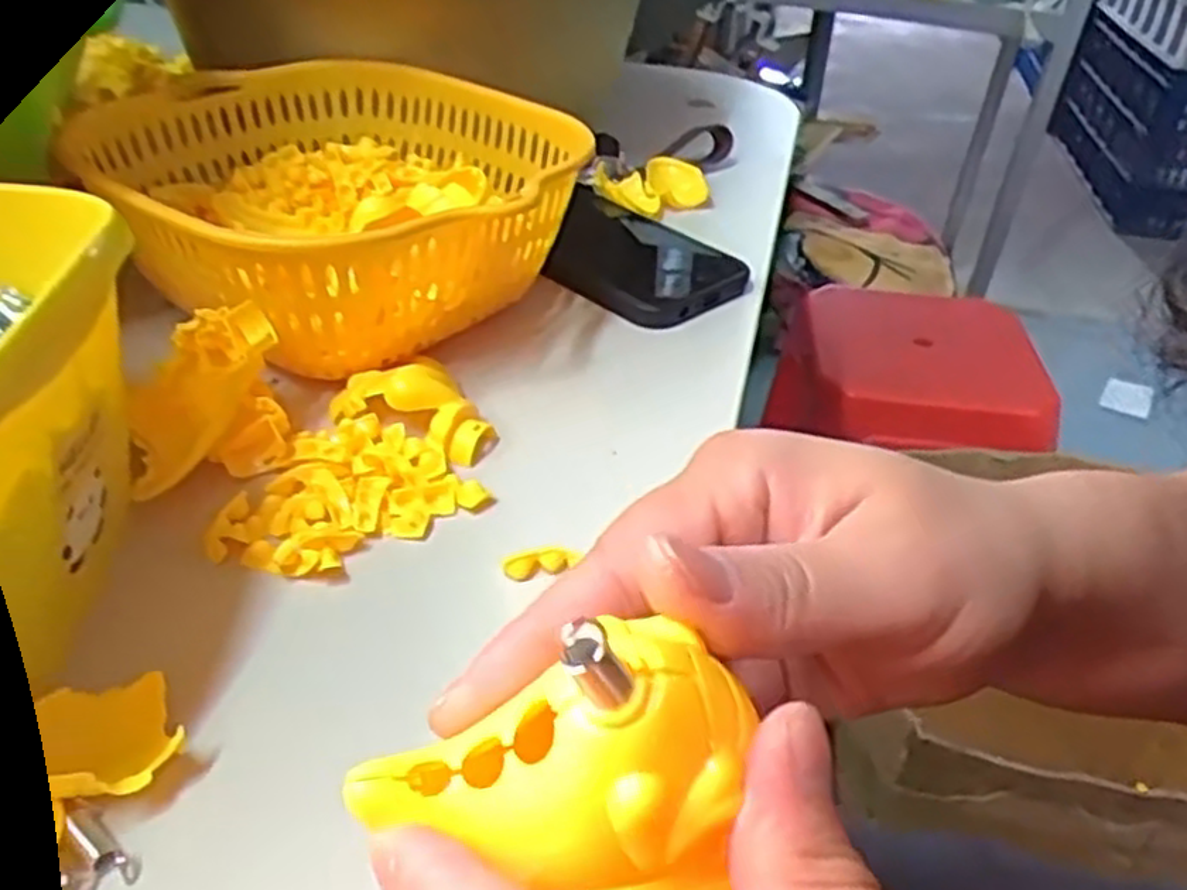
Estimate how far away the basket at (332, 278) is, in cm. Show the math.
Edges: (57, 153), (594, 153)
True span: about 24.6 cm
Span in the image = 594 - 57 = 537 px
Focal length: about 970 px
Depth = focal length * true span / span in the image = 970 * 24.6 / 537 = 44.4 cm
